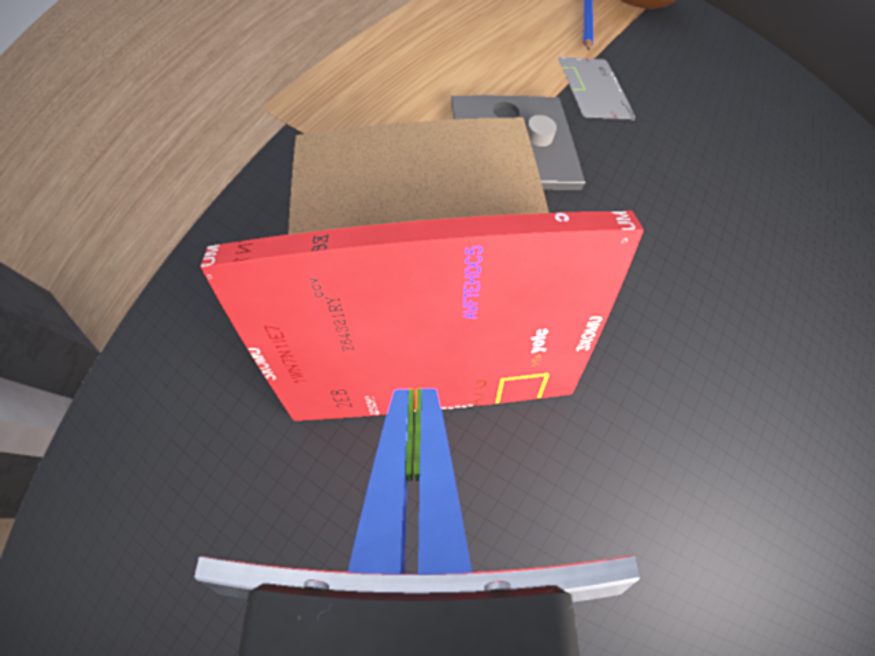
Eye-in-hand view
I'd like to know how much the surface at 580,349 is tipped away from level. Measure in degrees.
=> 71 degrees
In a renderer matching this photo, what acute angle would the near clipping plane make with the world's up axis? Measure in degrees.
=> 73 degrees
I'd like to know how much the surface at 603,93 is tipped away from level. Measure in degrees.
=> 0 degrees
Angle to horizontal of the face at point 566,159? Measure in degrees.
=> 0 degrees
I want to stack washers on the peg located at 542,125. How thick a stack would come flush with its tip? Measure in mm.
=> 13 mm
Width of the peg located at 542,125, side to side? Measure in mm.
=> 22 mm
